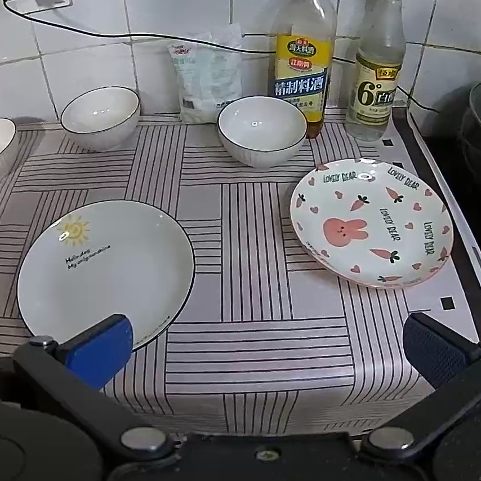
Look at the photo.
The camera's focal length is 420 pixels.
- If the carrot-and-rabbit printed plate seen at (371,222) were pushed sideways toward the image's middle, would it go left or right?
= left
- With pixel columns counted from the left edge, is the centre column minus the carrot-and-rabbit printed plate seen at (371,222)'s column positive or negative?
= negative
